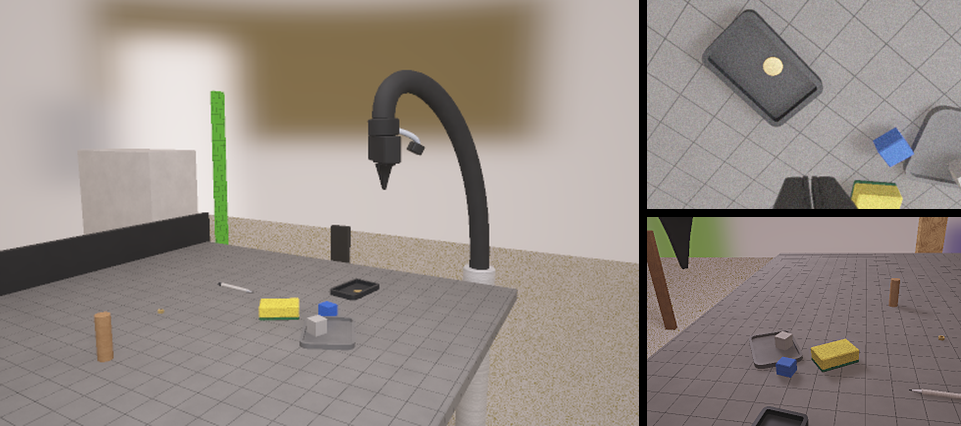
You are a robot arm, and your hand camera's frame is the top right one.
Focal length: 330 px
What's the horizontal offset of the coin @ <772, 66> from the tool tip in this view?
left by 1.3cm
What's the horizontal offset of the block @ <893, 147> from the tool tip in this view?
right by 12.8cm
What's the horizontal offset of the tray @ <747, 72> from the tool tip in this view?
left by 4.2cm
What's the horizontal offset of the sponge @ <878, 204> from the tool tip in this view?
right by 12.2cm
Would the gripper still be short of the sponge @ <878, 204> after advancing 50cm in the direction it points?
no
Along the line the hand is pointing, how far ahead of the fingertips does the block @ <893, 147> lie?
23.4cm
